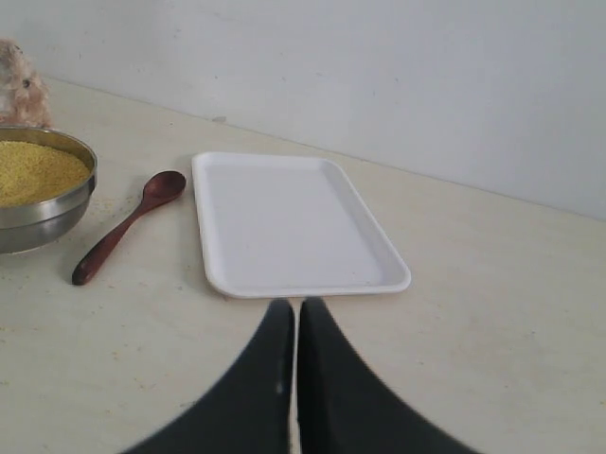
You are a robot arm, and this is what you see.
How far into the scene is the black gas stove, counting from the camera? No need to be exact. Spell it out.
Not in this picture
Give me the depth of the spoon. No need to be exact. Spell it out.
Four hundred thirty-five millimetres
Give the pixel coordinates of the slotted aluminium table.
Not in the image
